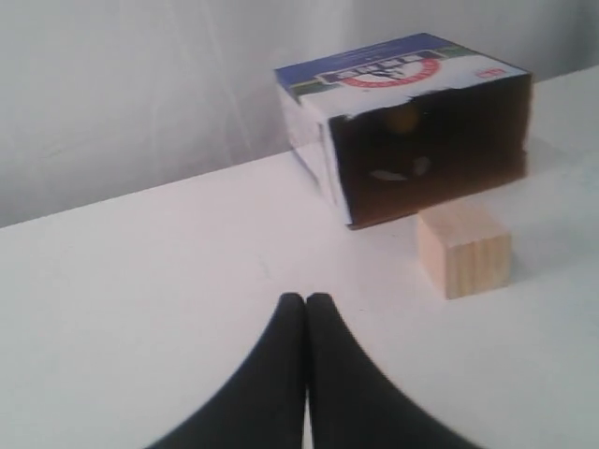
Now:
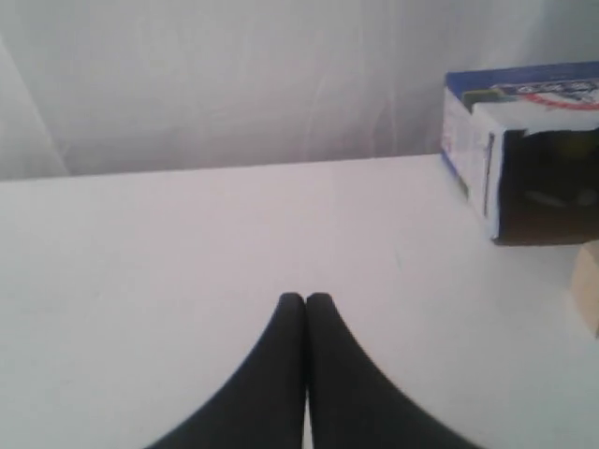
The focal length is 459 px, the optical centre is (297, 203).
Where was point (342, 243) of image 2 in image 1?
[202, 265]
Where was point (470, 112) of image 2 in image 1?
[300, 105]
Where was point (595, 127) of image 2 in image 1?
[407, 100]
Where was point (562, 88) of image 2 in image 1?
[376, 68]
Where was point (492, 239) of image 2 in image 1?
[347, 225]
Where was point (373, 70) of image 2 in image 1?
[206, 78]
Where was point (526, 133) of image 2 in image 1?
[347, 118]
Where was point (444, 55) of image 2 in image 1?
[272, 52]
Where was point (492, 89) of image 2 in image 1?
[316, 79]
